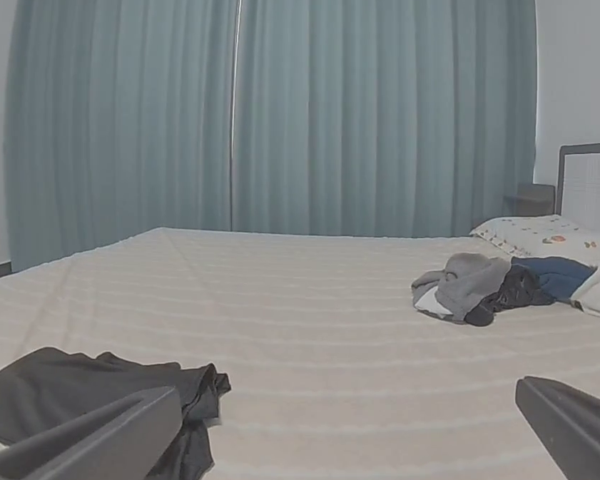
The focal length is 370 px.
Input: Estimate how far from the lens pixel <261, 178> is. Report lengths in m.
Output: 1.96 m
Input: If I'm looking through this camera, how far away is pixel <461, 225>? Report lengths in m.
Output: 1.94 m
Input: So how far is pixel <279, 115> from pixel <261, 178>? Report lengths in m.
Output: 0.35 m
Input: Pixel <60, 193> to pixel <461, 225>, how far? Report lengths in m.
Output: 2.40 m
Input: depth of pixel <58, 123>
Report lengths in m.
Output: 2.02 m
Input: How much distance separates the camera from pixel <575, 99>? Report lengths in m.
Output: 1.39 m
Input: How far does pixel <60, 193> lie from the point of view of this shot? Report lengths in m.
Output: 2.10 m
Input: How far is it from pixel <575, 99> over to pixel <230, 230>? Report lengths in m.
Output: 1.89 m
